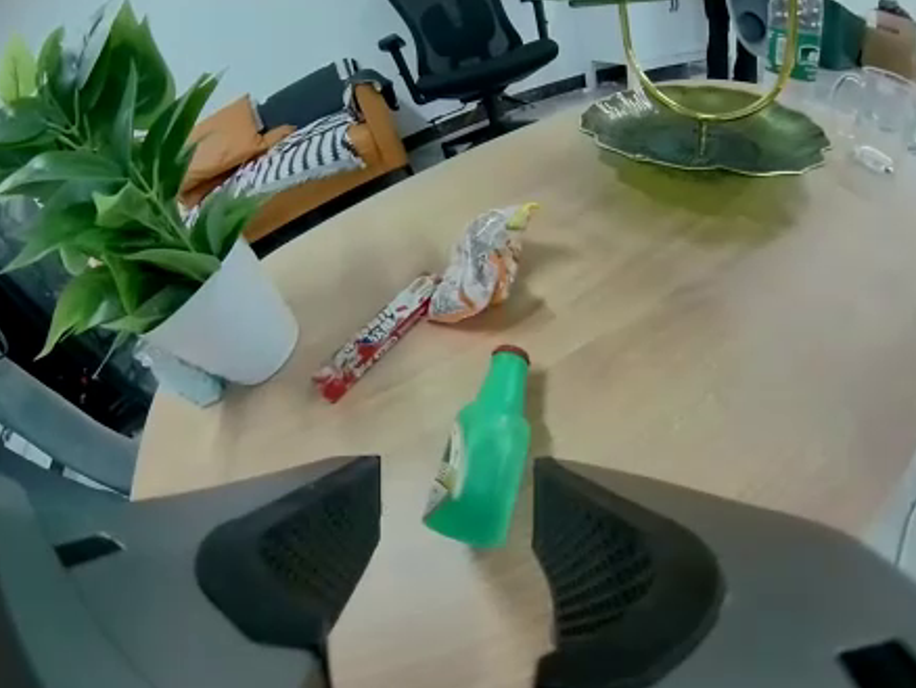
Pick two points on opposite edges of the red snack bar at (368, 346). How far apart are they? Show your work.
Real size ~ 11.3 cm
Edge pixels: (320, 393), (436, 281)
Size in the image = sqrt((436 - 320)**2 + (393 - 281)**2) = 161 px
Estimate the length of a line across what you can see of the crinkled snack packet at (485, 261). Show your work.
Real size ~ 8.2 cm
Edge pixels: (460, 320), (509, 205)
Size in the image = sqrt((509 - 460)**2 + (320 - 205)**2) = 125 px
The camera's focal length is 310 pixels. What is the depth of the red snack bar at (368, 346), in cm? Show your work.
Depth = focal length * real size / size in the image = 310 * 11.3 / 161 = 21.8 cm
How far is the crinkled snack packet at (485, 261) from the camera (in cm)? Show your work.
Depth = focal length * real size / size in the image = 310 * 8.2 / 125 = 20.3 cm
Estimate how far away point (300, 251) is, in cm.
37.1
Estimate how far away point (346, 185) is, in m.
1.263
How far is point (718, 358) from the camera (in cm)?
14.2
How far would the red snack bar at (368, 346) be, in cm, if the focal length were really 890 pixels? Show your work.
Depth = focal length * real size / size in the image = 890 * 11.3 / 161 = 62.5 cm
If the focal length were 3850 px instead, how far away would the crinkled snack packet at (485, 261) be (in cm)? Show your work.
Depth = focal length * real size / size in the image = 3850 * 8.2 / 125 = 252.6 cm
